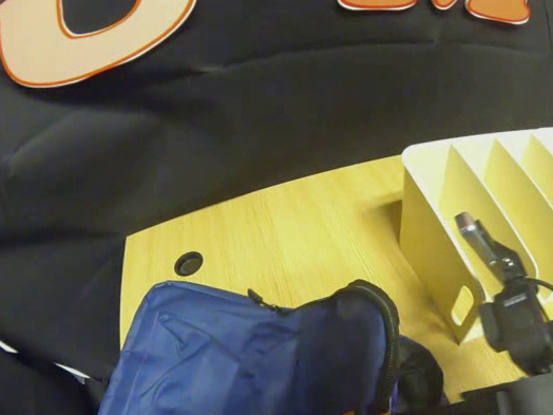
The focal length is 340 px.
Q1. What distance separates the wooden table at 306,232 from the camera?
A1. About 600 millimeters.

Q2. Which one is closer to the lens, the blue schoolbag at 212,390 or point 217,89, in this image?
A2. The blue schoolbag at 212,390.

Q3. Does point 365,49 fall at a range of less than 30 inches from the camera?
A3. Yes.

